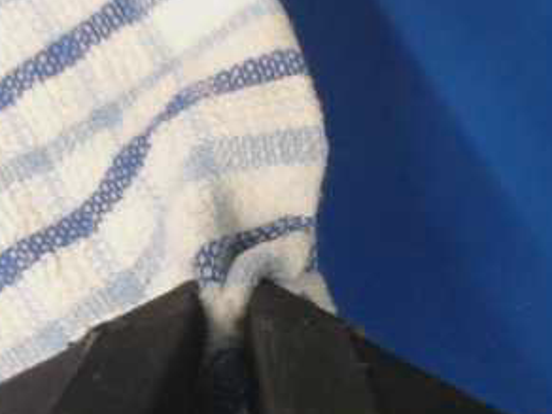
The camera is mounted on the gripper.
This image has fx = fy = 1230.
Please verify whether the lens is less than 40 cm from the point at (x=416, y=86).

Yes.

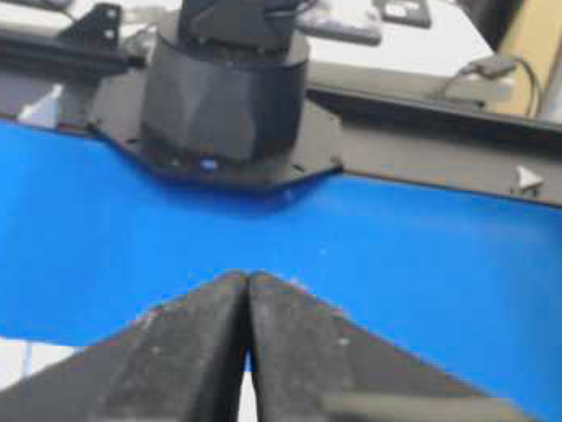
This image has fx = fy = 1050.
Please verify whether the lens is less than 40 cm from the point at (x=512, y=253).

No.

